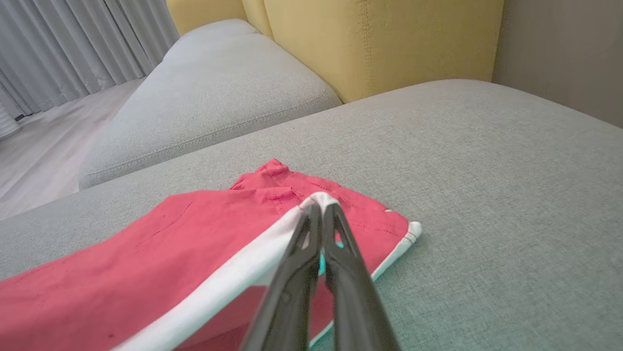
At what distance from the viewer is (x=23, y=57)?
9.477ft

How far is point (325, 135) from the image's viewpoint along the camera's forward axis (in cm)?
33.1

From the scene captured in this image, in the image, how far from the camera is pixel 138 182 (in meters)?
0.338

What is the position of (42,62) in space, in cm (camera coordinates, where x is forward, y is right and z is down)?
(296.4, -283.3, -119.1)

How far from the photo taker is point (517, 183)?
206mm

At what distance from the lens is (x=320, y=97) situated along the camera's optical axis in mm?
588

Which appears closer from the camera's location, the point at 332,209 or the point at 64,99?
the point at 332,209

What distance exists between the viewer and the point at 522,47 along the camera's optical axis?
51.5cm

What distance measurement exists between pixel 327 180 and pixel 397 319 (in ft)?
0.418

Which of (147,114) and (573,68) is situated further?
(147,114)

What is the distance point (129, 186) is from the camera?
0.332 m

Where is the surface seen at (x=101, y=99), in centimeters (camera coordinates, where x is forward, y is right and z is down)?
(279.4, -205.6, -74.3)

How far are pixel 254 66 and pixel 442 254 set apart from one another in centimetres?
72.5

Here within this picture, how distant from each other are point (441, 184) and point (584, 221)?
9.1cm

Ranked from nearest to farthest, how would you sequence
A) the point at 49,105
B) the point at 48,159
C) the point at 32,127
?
the point at 48,159 < the point at 32,127 < the point at 49,105

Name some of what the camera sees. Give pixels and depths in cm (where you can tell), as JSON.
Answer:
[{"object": "garment", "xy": [126, 264]}, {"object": "yellow backrest", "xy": [375, 21], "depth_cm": 47.8}]

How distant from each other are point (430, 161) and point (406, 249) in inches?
4.08

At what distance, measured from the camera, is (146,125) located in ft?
1.918
